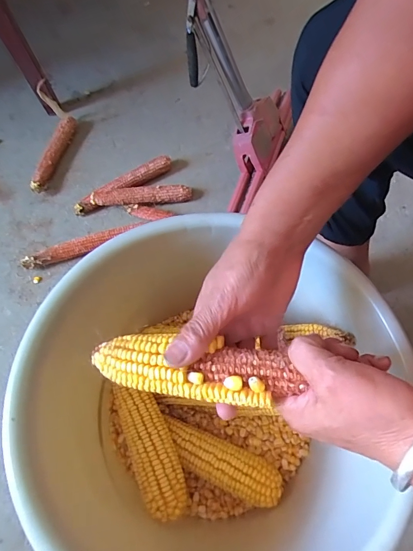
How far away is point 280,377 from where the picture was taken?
0.252 m

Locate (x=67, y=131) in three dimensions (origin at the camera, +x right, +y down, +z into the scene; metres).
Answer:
(-0.313, -0.323, 0.792)

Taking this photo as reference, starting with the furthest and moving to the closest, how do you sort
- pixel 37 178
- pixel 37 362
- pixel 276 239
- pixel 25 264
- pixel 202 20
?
pixel 37 178
pixel 25 264
pixel 202 20
pixel 37 362
pixel 276 239

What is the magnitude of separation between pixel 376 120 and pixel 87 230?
2.016 feet

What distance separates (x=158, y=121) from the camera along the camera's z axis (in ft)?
2.810

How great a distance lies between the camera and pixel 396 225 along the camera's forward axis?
29.58 inches

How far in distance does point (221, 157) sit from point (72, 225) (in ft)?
1.216

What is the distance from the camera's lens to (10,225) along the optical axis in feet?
2.408

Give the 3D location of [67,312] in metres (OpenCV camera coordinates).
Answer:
(-0.138, 0.037, 0.350)

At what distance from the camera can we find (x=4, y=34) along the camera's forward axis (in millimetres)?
681

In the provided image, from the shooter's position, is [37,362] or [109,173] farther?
[109,173]

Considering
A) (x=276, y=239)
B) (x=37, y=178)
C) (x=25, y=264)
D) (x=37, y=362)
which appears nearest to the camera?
(x=276, y=239)

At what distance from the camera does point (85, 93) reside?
0.886m

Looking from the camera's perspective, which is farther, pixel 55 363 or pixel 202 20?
pixel 202 20

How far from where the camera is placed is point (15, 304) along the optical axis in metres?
0.667

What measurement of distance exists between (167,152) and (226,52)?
0.914ft

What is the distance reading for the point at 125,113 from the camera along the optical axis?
33.64 inches

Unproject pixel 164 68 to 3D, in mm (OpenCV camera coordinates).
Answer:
(-116, -572, 972)

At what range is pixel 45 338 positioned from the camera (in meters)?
0.336

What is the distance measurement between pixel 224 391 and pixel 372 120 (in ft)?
0.706

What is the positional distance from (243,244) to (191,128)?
2.236 ft

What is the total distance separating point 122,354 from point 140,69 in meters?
0.945

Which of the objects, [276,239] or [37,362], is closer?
[276,239]
